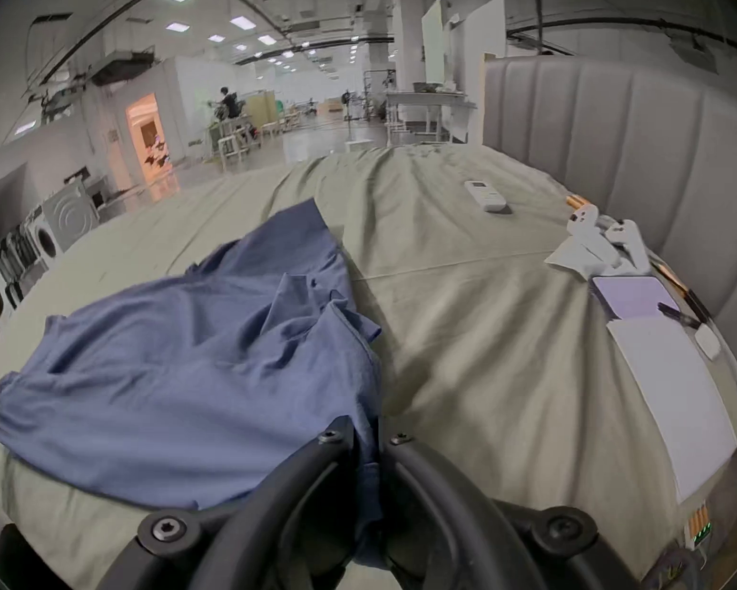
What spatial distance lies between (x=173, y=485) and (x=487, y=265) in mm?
391

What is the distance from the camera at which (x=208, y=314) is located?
26.4cm

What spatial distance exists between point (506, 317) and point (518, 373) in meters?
0.065

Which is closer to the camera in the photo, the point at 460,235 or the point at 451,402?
the point at 451,402

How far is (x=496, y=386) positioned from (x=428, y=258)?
184 mm

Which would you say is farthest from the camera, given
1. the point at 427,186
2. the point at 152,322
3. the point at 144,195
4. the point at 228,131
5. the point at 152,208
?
the point at 228,131

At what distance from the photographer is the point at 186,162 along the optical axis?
525.8 centimetres

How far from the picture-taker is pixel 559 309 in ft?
0.804

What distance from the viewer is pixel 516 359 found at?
8.27 inches

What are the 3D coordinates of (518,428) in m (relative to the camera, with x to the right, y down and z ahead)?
(0.112, 0.098, 0.164)

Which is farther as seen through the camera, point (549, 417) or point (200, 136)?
point (200, 136)

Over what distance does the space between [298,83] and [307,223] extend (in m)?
7.466

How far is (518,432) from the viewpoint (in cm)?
16.2

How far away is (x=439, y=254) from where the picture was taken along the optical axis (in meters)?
0.336

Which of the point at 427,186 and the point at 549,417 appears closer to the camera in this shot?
the point at 549,417

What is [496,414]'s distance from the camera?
0.578ft

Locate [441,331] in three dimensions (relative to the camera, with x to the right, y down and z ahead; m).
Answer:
(0.068, 0.033, 0.242)

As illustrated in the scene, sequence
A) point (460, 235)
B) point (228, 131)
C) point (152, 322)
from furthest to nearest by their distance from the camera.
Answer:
point (228, 131), point (460, 235), point (152, 322)

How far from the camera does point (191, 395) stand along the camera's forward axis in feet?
0.603

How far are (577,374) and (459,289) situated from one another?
0.149m

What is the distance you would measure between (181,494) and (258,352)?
137 mm

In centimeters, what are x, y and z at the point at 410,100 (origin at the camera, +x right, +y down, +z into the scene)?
(49.3, -226.8, 261.3)

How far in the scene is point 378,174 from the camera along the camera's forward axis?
615 millimetres
